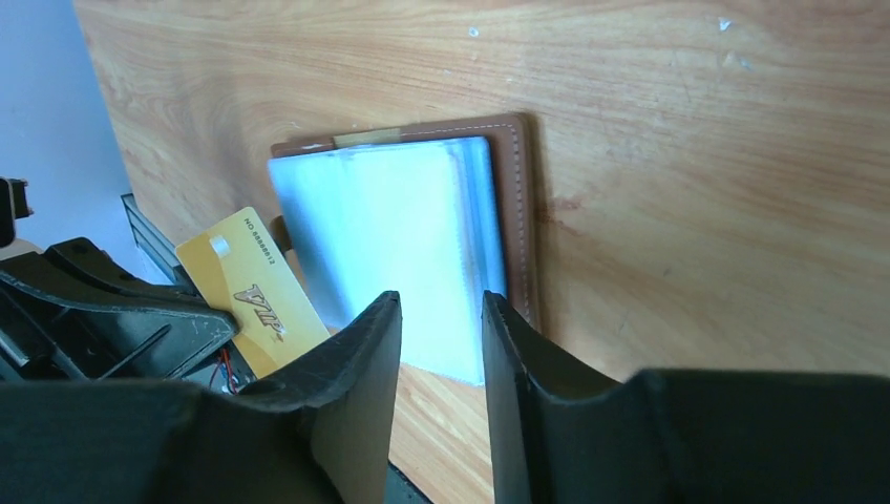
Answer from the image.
Along the tool axis, the tan-gold credit card near column 230, row 257 sits beyond the tool tip by 56 millimetres.
For alignment with the tan-gold credit card near column 230, row 257, the direction of travel is left.
